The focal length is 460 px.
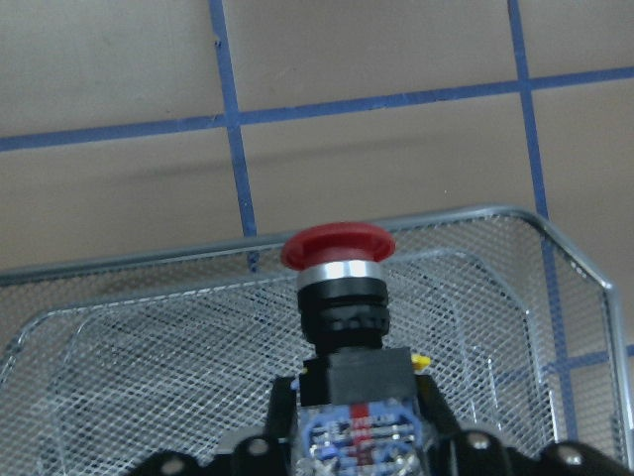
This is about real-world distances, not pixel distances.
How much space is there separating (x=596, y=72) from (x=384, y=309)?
36.5 cm

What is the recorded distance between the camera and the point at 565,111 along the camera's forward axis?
0.387 metres

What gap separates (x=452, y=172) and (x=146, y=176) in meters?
0.237

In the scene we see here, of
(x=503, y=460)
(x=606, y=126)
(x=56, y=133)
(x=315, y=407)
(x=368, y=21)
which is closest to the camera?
(x=503, y=460)

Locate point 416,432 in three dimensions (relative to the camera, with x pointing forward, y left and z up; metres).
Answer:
(0.131, -0.028, -0.055)

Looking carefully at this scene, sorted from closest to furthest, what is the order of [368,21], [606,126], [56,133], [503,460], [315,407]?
[503,460], [315,407], [56,133], [368,21], [606,126]

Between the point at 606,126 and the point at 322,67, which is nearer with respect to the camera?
the point at 322,67

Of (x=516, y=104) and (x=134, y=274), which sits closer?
(x=134, y=274)

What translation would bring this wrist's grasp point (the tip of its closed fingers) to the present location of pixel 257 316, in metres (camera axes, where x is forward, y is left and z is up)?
(0.174, 0.057, 0.001)

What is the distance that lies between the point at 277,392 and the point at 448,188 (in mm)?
270

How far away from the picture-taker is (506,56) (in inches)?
14.94

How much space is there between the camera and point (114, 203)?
335 mm

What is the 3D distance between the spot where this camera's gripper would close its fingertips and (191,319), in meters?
0.196

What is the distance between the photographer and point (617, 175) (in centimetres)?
39.5

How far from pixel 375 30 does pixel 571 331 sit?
11.66 inches

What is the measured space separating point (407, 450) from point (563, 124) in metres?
0.351

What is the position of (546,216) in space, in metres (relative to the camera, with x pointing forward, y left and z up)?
(0.387, -0.191, 0.018)

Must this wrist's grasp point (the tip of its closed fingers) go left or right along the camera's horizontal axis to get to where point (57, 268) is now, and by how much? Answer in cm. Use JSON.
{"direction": "left", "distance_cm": 11.5}

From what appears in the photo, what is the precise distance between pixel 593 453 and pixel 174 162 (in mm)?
310

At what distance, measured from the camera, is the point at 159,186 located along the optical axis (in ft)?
1.114

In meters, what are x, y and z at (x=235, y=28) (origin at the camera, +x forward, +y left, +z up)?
(0.347, 0.063, 0.158)

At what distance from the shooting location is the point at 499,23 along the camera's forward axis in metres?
0.379

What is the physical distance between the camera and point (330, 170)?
358 millimetres

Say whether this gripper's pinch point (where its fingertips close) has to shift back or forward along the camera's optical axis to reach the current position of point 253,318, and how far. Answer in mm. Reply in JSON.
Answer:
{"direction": "forward", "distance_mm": 174}

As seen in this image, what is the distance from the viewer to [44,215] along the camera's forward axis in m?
0.328

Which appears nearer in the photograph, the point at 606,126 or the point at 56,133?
the point at 56,133

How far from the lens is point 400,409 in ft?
0.434
